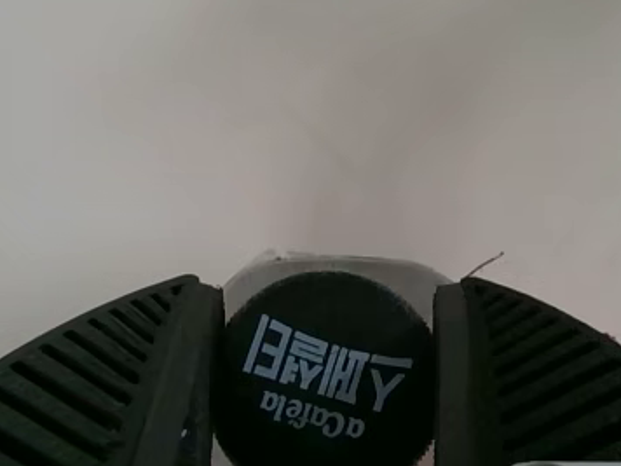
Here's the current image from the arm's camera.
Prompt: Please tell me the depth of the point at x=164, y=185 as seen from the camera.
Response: 30.9 cm.

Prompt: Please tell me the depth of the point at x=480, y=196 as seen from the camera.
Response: 29.6 cm.

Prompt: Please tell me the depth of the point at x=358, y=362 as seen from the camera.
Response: 11.3 cm.

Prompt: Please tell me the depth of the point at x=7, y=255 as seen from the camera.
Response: 30.6 cm.

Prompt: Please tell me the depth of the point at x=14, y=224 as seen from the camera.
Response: 30.9 cm.

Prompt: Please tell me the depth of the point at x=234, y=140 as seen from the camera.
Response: 31.3 cm.

